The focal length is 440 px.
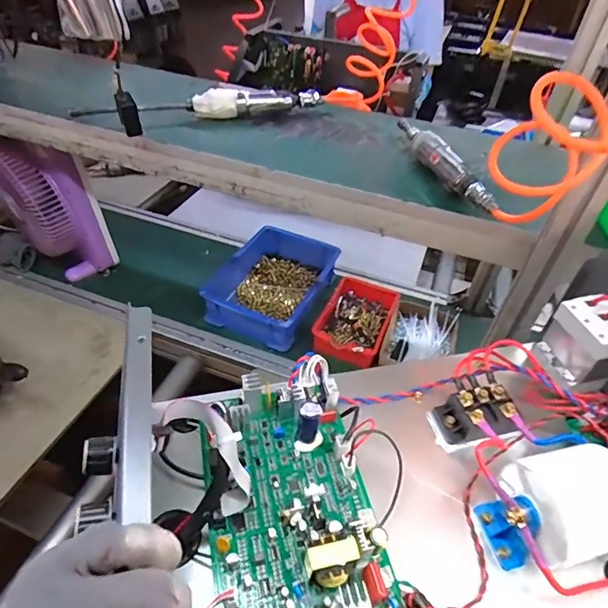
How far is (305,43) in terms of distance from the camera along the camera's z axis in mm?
1119

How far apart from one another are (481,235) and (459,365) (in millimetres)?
206

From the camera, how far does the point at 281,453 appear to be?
376mm

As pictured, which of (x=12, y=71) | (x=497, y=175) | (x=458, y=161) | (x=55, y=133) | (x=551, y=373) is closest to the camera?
(x=551, y=373)

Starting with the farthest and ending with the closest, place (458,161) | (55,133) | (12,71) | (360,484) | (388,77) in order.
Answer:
(388,77), (12,71), (55,133), (458,161), (360,484)

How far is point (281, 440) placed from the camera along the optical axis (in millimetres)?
385

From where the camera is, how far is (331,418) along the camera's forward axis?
0.401 meters

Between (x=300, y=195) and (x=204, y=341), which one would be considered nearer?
(x=300, y=195)

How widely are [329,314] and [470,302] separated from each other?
343 millimetres

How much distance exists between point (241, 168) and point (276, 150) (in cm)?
9.4

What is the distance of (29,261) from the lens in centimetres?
104.8

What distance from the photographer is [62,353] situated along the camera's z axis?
875mm

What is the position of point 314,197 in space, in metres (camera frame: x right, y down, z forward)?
(0.015, -0.148, 0.617)

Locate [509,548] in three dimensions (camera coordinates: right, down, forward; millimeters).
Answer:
(161, 191, 347)

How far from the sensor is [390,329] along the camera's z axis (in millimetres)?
928

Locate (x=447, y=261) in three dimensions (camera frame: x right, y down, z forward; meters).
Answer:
(0.383, -0.114, 1.184)

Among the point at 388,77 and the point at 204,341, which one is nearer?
the point at 204,341

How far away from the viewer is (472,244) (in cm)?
58.7

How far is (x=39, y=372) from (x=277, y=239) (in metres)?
0.582

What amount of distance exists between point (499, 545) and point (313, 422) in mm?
175

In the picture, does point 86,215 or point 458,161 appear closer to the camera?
point 458,161

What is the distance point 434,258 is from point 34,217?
3.181 ft

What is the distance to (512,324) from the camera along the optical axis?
60.4 centimetres
